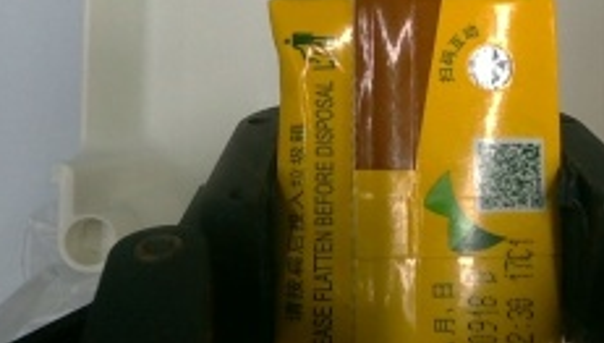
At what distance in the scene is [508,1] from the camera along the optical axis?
7.8cm

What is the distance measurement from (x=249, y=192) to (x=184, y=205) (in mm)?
202

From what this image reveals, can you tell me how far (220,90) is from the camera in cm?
27.1

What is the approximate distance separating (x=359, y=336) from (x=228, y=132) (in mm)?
199

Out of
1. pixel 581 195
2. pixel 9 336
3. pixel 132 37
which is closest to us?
pixel 581 195

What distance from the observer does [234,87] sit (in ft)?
0.887

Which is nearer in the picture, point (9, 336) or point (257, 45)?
point (9, 336)

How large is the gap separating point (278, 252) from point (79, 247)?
136 mm

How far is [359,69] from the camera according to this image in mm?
78

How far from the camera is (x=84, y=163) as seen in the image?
0.205 meters

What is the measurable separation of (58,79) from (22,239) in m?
0.075

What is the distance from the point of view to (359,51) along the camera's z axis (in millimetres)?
78

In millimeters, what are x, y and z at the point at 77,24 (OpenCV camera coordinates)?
(-104, -69, 277)

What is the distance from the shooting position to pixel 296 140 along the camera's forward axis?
3.22 inches

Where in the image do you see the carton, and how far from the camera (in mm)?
(414, 213), 79 mm

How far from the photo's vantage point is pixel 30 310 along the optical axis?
210 mm

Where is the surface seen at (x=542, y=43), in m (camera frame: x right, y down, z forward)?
(0.035, -0.018, 0.077)

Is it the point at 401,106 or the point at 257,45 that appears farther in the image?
the point at 257,45
